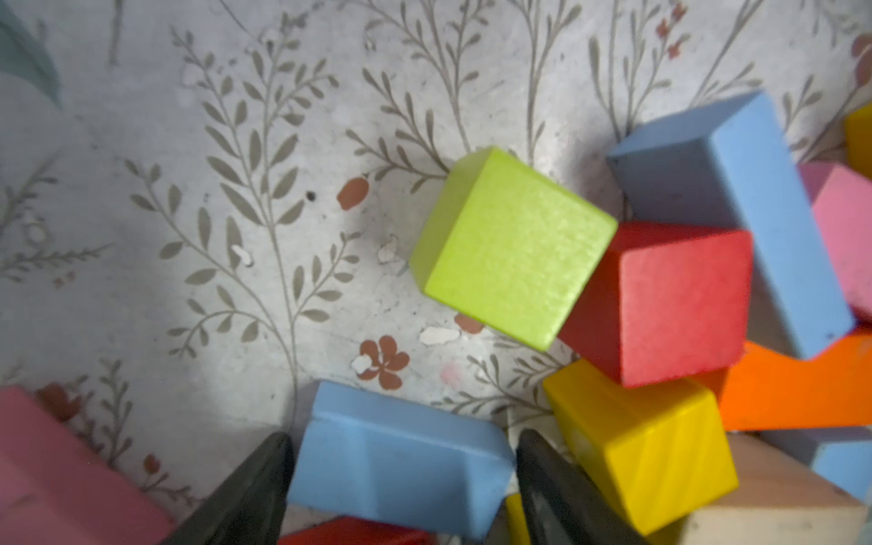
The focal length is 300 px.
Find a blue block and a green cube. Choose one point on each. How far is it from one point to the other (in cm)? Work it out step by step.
Blue block: at (401, 462), depth ~ 8.3 cm
Green cube: at (513, 243), depth ~ 6.0 cm
Difference across the image ~ 5.8 cm
Depth difference = 8.3 - 6.0 = 2.3 cm
Total distance = sqrt(difference across the image**2 + depth difference**2) = sqrt(5.8**2 + 2.3**2) = 6.2 cm
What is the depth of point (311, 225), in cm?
7.9
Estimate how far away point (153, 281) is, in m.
0.079
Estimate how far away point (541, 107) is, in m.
0.077
